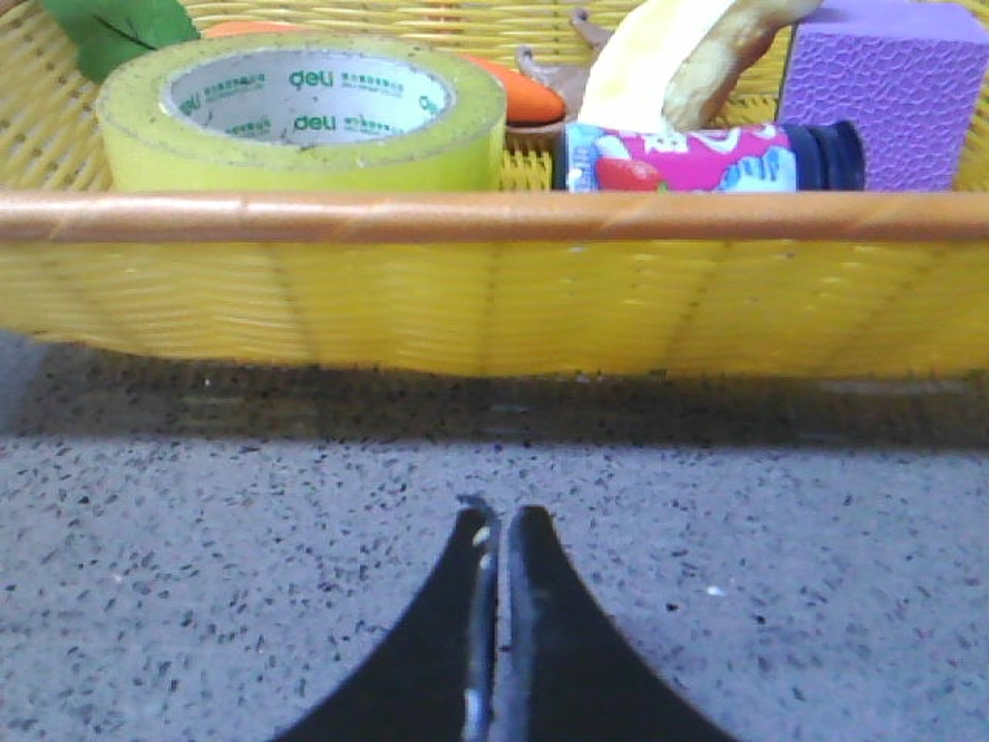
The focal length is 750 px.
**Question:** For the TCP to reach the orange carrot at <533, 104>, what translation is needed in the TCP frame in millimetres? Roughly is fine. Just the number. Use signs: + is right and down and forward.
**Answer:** (16, -58, 227)

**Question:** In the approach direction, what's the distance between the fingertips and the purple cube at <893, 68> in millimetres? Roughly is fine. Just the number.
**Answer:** 169

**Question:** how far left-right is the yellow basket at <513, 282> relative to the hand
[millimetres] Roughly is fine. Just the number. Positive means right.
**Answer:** 3

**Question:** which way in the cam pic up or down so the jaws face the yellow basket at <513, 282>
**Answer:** up

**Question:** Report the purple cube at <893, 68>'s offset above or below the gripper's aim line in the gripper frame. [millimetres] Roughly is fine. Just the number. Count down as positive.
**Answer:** -71

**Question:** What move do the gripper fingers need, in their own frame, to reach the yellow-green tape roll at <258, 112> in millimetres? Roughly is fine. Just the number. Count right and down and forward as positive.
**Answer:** (-78, -58, 166)

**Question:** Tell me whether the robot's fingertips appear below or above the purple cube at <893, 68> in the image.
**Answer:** below

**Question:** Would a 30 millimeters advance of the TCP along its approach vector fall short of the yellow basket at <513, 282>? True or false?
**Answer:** true

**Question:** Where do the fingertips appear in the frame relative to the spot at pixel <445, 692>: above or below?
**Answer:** above

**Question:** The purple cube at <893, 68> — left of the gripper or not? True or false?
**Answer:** false

